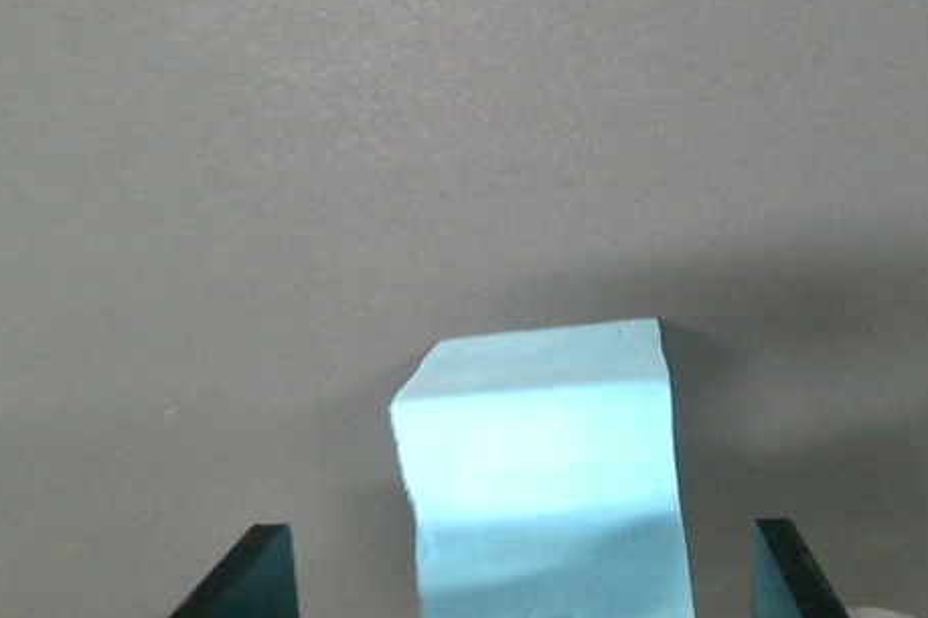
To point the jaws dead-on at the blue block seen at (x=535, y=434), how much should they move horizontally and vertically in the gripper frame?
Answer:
Right by 2 mm, up by 31 mm.
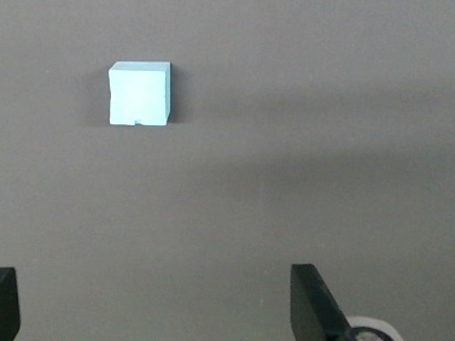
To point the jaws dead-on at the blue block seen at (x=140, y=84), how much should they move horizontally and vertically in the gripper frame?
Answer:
Left by 38 mm, up by 70 mm.
